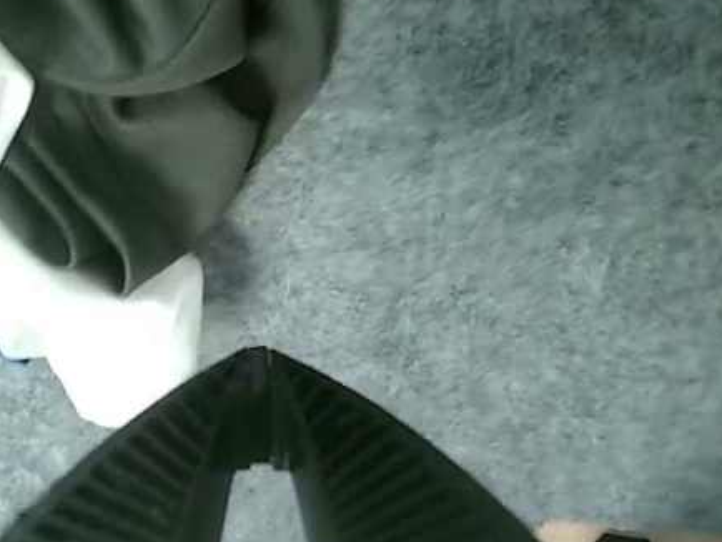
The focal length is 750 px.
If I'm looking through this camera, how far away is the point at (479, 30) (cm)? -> 19.1 cm.
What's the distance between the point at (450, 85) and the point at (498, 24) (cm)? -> 1.9 cm.
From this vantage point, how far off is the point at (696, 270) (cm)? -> 20.7 cm.
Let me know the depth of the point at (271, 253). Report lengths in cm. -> 21.1 cm.
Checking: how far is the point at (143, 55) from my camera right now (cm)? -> 16.0 cm.
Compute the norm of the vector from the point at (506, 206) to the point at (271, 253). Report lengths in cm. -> 6.6 cm.
